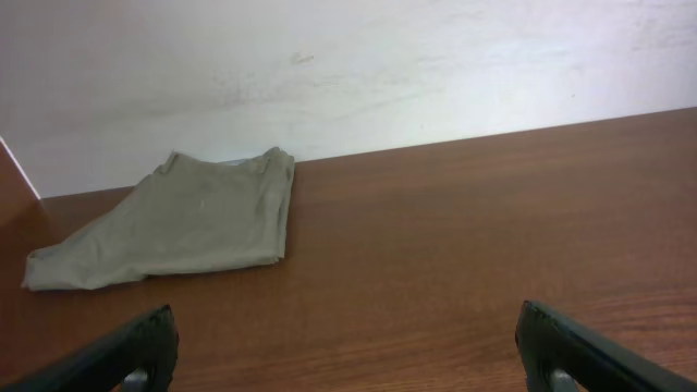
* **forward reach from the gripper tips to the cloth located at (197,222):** 315 mm
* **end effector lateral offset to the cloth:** left: 192 mm
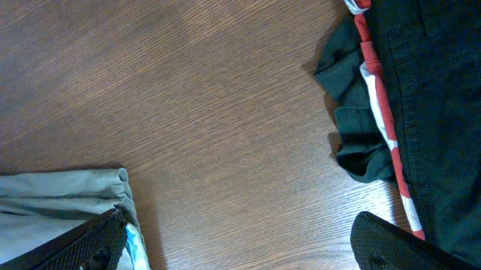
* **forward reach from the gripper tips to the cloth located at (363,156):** 138 mm
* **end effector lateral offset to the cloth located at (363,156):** right: 123 mm
